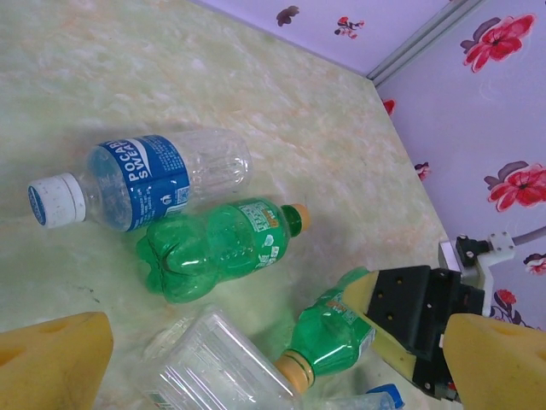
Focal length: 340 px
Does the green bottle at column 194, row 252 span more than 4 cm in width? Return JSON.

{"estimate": true}

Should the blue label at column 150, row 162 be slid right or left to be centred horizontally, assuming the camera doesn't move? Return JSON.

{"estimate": "right"}

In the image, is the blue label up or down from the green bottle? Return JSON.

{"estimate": "up"}

